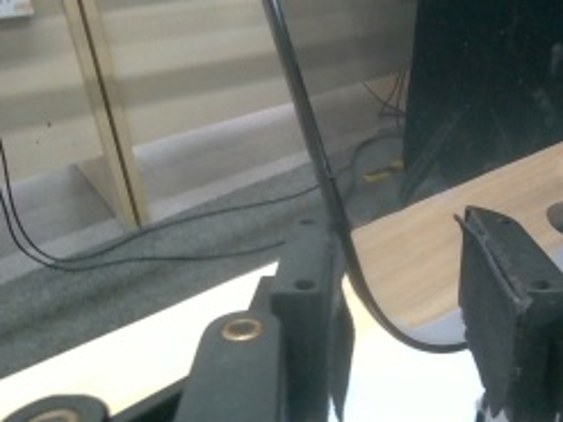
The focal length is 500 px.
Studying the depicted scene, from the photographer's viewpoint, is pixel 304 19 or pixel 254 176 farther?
pixel 254 176

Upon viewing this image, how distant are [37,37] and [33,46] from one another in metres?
0.021

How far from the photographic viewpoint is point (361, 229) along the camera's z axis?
111 mm

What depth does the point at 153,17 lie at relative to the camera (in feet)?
3.926

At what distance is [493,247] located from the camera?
0.272ft

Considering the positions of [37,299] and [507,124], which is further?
[37,299]

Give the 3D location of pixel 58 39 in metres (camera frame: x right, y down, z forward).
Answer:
(-0.456, -0.355, 1.107)

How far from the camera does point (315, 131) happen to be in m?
0.106

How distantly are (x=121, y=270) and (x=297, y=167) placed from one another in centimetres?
66.8

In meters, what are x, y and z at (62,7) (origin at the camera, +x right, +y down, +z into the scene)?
(-0.439, -0.413, 1.086)

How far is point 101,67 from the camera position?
3.911ft

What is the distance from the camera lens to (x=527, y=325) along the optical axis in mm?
68

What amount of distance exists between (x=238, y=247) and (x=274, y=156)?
0.496 meters

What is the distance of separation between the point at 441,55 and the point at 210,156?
1.667 m

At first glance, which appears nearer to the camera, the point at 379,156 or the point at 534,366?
the point at 534,366

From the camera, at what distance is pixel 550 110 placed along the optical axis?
0.496 ft

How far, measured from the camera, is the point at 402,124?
0.121 m

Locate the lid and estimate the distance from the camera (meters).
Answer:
[557,62], 0.151 meters
